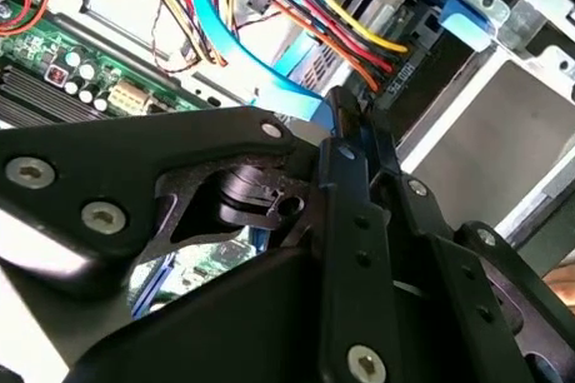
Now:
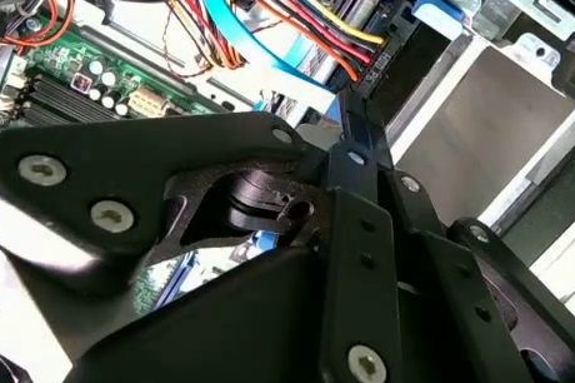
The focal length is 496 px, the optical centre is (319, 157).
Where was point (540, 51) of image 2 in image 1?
[563, 65]
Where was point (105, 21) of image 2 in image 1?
[83, 9]
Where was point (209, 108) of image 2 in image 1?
[193, 103]
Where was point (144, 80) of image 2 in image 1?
[125, 74]
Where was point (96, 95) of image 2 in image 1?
[73, 89]
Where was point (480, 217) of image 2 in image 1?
[493, 226]
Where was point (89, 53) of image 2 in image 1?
[65, 43]
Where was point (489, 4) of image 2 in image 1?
[513, 13]
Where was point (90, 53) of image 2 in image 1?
[66, 43]
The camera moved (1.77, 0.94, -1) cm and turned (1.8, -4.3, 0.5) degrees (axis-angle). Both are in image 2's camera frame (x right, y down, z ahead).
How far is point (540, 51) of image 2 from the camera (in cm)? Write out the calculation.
Match in image 1: (563, 65)
Lens distortion: small
Without the rotation = (563, 65) rotated by (-1.8, 4.3, -0.5) degrees = (609, 75)
Disparity in x = 609 − 540 = 69 px
Pixels from centre = 609 − 319 = 290 px
Depth = (focal length × move right − pixels from centre × move ahead) ÷ disparity = (496 × 1.77 − 290 × (-1)) ÷ 69 = (877.92 − (-290)) ÷ 69 = 1167.92 ÷ 69 = 16.9 cm
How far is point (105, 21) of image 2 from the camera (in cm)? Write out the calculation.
Match in image 1: (83, 9)
Lens distortion: small
Without the rotation = (83, 9) rotated by (-1.8, 4.3, -0.5) degrees = (128, 32)
Disparity in x = 128 − 105 = 23 px
Pixels from centre = 128 − 319 = -191 px
Depth = (focal length × move right − pixels from centre × move ahead) ÷ disparity = (496 × 1.77 − (-191) × (-1)) ÷ 23 = (877.92 − 191) ÷ 23 = 686.92 ÷ 23 = 29.9 cm
